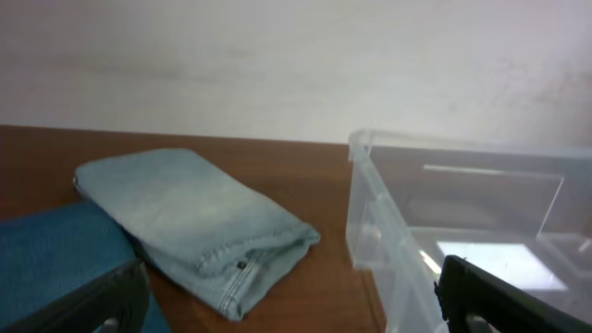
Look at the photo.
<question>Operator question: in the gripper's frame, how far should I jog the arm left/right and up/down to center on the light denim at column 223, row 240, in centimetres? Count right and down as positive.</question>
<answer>(-7.1, 11.9)</answer>
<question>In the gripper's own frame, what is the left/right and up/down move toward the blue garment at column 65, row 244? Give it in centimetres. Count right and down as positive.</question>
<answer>(-20.5, 10.5)</answer>
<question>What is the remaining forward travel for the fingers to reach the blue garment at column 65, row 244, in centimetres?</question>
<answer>13.5</answer>
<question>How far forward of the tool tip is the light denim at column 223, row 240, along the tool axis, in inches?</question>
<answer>6.3</answer>
